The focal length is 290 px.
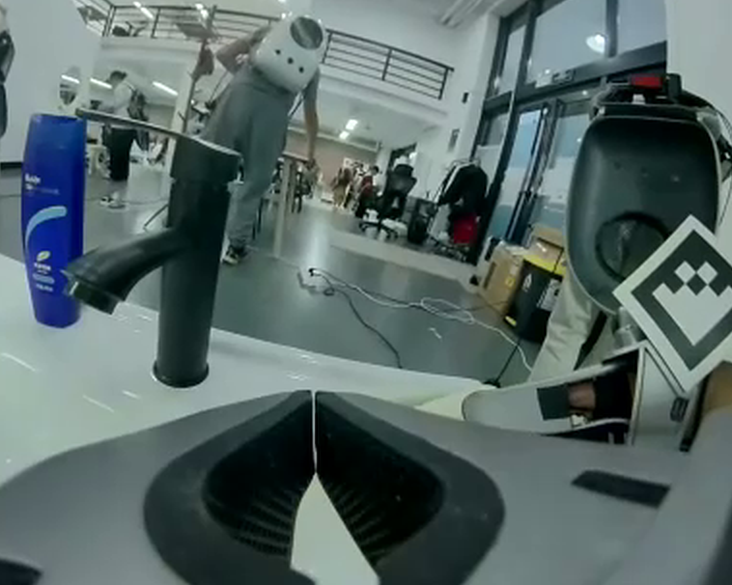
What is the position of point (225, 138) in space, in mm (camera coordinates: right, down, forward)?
(-707, -786, 1238)

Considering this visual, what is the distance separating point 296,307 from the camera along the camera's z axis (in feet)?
4.844

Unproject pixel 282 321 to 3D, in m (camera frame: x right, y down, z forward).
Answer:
(-0.381, 0.141, 1.322)

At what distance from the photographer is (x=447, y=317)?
203.6 centimetres

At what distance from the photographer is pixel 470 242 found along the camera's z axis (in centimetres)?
431.1

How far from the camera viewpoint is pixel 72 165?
0.450 feet

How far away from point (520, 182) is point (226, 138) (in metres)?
3.817

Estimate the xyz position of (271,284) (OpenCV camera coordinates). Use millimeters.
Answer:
(-543, -37, 1623)

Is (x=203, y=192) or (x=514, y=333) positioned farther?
(x=514, y=333)

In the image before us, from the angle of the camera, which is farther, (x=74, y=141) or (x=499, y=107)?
(x=499, y=107)

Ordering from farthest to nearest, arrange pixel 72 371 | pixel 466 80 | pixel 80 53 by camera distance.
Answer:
pixel 466 80 > pixel 80 53 > pixel 72 371

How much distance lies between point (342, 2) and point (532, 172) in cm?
503.0

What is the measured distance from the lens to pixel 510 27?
12.425ft

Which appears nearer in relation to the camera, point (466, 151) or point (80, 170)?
point (80, 170)

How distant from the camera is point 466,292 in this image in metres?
2.808

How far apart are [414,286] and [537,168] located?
8.338 feet

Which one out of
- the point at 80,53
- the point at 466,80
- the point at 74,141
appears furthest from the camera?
the point at 466,80

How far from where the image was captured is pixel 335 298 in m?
1.743

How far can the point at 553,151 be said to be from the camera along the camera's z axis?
3178 millimetres

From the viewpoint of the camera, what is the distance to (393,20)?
4515 mm

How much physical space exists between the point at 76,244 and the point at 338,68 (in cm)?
623.7

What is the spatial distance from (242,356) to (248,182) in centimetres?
152.5

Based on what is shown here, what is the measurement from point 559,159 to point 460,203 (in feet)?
4.765
